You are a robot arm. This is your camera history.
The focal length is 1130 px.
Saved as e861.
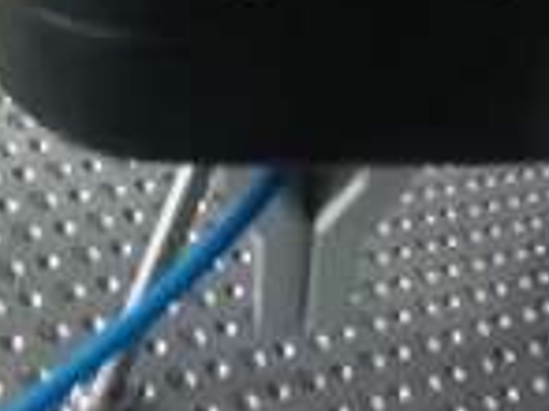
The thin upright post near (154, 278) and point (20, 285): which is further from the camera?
point (20, 285)
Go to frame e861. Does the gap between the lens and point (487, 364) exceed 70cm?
no
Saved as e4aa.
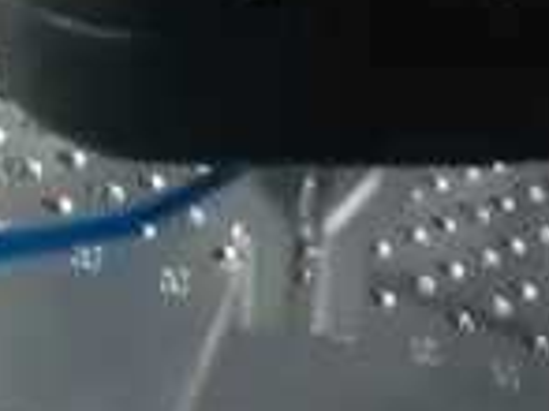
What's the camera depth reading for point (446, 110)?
9.0cm
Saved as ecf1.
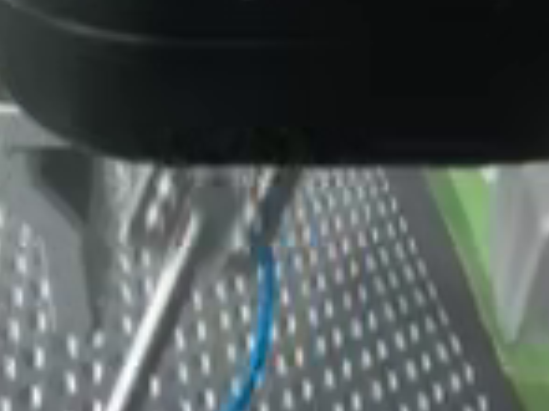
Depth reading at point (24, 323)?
37.9cm
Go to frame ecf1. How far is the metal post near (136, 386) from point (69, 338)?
12.7cm
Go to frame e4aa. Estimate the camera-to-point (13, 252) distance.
23.9cm
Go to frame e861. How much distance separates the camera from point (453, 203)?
47.6cm
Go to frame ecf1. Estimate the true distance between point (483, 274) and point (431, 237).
3.3cm
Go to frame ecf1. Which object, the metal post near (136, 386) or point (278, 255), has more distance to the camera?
point (278, 255)
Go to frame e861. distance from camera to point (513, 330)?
41.7cm
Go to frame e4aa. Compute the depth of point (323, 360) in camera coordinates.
24.5cm
